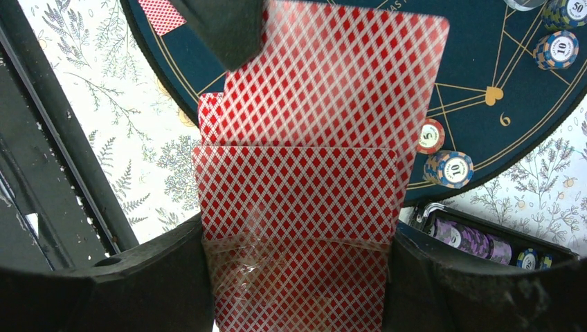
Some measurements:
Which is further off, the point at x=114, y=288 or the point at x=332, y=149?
point at x=332, y=149
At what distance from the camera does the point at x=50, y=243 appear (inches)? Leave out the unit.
13.2
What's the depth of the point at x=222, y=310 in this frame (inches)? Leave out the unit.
4.4
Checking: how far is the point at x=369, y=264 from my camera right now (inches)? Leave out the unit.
3.9
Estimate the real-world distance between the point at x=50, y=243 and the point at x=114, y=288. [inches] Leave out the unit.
14.8
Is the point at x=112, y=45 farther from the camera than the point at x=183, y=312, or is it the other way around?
point at x=112, y=45
